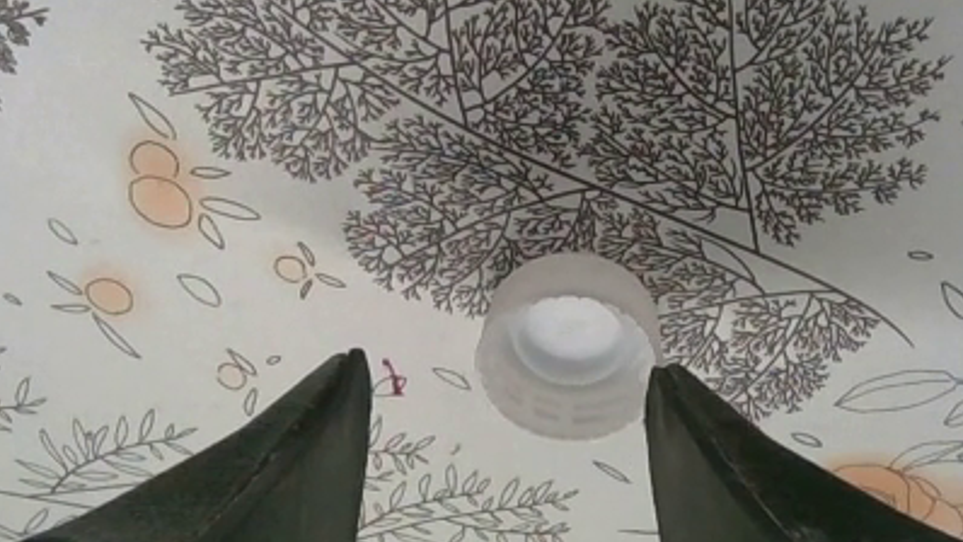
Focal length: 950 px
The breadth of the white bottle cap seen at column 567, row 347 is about 0.032 metres.
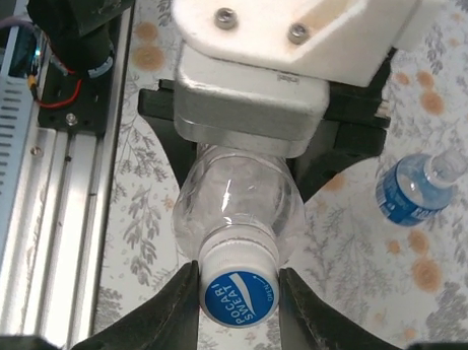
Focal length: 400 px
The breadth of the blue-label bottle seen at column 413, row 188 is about 0.062 metres.
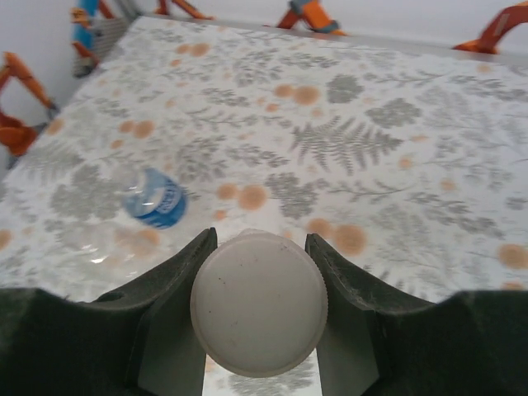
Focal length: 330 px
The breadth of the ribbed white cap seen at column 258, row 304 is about 0.039 metres.
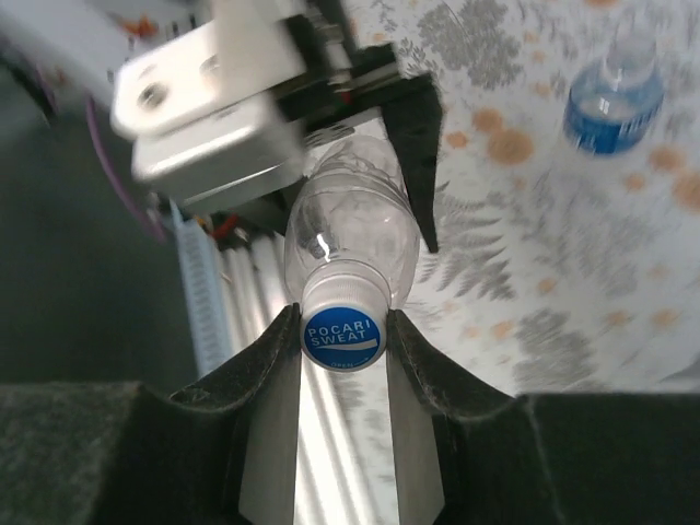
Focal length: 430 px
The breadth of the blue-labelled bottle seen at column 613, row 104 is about 0.063 metres.
